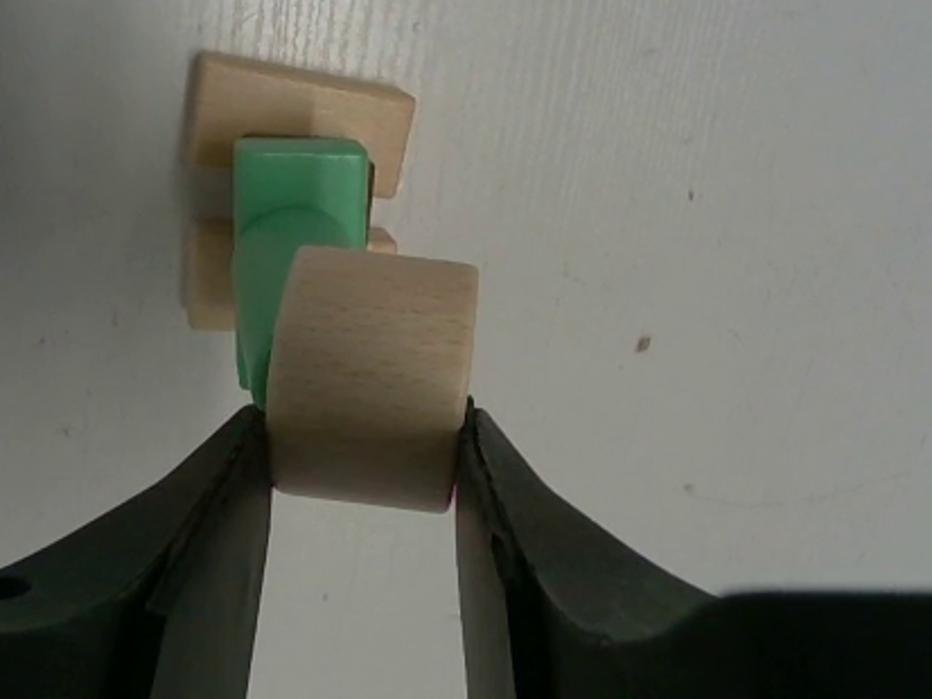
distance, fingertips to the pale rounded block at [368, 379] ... 1.8 centimeters.
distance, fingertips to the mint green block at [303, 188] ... 7.4 centimeters.
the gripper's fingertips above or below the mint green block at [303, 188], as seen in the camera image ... Below.
